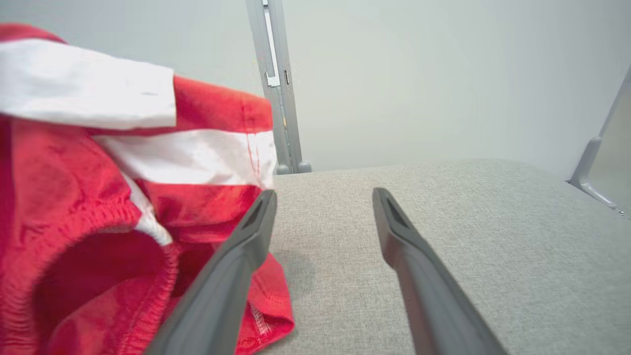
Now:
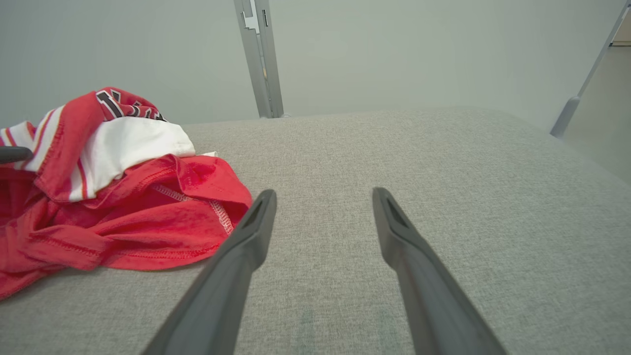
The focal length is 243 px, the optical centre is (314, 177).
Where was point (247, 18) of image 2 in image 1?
[270, 78]
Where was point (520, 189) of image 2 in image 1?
[557, 263]
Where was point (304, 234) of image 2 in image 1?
[336, 320]
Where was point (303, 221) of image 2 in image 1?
[333, 303]
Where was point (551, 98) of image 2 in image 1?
[572, 140]
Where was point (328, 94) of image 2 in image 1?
[345, 141]
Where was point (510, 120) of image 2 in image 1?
[536, 176]
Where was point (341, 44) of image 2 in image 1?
[358, 97]
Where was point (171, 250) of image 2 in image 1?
hidden
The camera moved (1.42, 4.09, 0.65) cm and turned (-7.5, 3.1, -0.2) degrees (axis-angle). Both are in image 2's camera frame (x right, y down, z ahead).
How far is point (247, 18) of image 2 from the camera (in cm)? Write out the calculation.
Same point in image 1: (270, 78)
Lens distortion: small
Corrected for the turn = (270, 78) rotated by (7.5, -3.1, 0.2) degrees = (253, 37)
Disparity in y = 37 − 18 = 19 px
Pixels from centre = 37 − 177 = -140 px
Depth = (focal length × move down − pixels from centre × move ahead) ÷ disparity = (243 × 4.09 − (-140) × 0.65) ÷ 19 = (993.87 − (-91)) ÷ 19 = 1084.87 ÷ 19 = 57.1 cm
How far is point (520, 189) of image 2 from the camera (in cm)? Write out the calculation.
Same point in image 1: (557, 263)
Lens distortion: too large to triangulate
Depth ≈ 23.5 cm
